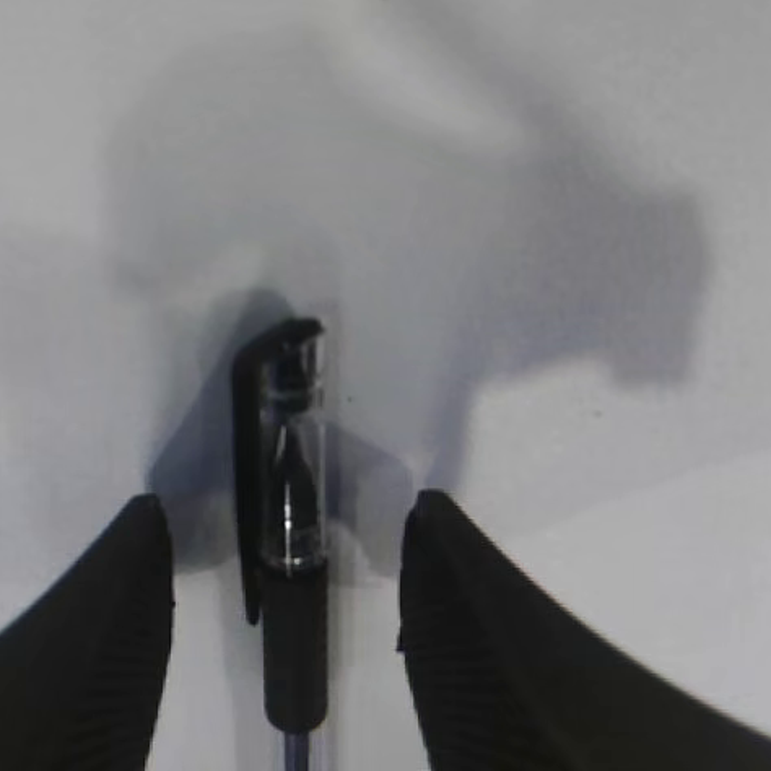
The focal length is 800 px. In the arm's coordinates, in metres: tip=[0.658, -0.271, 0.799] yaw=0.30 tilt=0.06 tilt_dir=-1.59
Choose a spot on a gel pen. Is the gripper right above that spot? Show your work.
Gel pen: at (290, 529)
Going straight down, the gripper lands at: (281, 516)
Offset right in the picture ≈ 0.001 m
Offset up in the picture ≈ 0.003 m
Picture right, in the arm's axes = (cos(yaw), sin(yaw)) = (cos(0.30), sin(0.30)) = (0.955, 0.296)
Picture up, in the arm's axes = (-sin(yaw), cos(yaw)) = (-0.296, 0.955)
Move = offset right * picture right + offset up * picture up = 0.001 * (0.955, 0.296) + 0.003 * (-0.296, 0.955) = (0.000, 0.003) m
Target = tip + move = (0.658, -0.271) + (0.000, 0.003) = (0.658, -0.268) m
Distance to move = sqrt(0.000^2 + 0.003^2) = 0.003 m
Lined up (within 0.02 m)? 0.003 < 0.02, so yes
